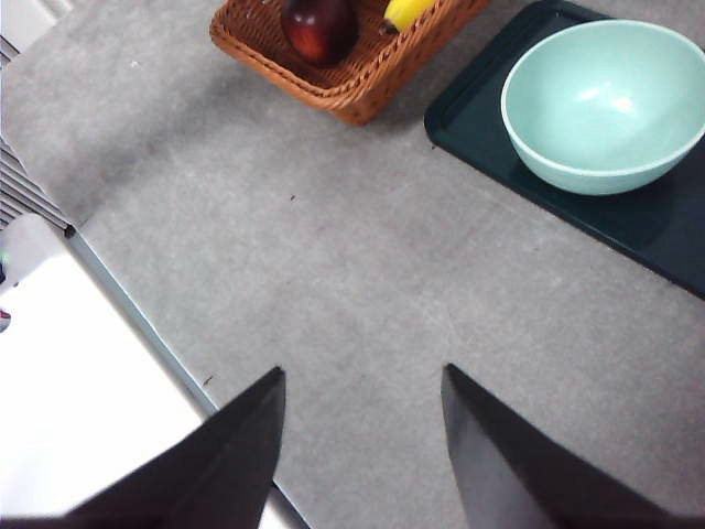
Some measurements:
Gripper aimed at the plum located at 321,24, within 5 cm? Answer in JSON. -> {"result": false}
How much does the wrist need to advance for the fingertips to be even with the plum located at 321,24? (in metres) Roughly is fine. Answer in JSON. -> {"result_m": 0.35}
